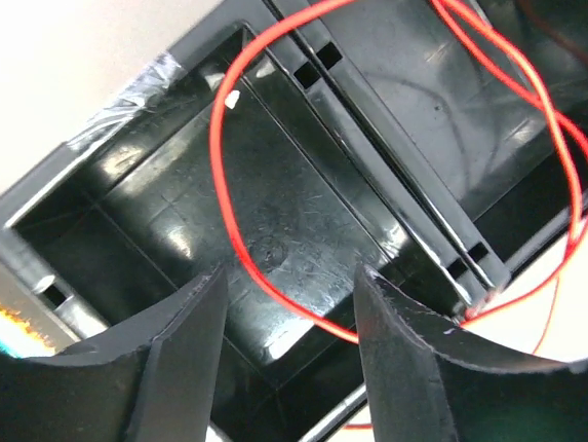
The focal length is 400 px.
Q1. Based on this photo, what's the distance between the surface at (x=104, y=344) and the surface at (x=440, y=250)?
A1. 12cm.

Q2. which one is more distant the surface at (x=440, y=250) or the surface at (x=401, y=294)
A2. The surface at (x=440, y=250).

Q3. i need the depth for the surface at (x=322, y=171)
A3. 21cm.

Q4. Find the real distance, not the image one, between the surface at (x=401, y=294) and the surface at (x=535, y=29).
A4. 17cm.

